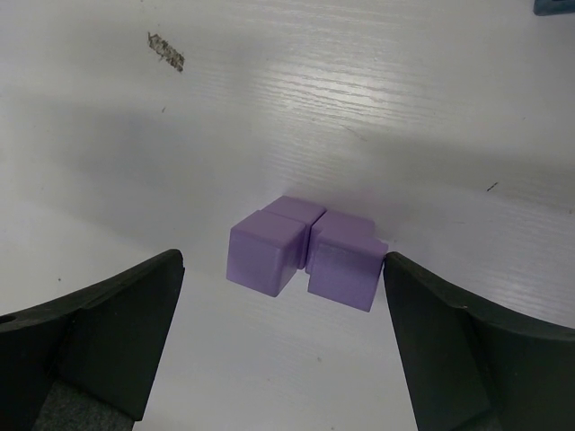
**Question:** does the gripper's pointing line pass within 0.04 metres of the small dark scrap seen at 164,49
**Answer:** No

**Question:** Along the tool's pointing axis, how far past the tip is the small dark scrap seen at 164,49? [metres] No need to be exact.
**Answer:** 0.14 metres

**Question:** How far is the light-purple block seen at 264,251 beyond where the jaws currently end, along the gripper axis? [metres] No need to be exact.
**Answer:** 0.01 metres

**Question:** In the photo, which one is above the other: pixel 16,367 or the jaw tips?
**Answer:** The jaw tips

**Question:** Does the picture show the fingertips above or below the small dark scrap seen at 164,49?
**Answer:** Below

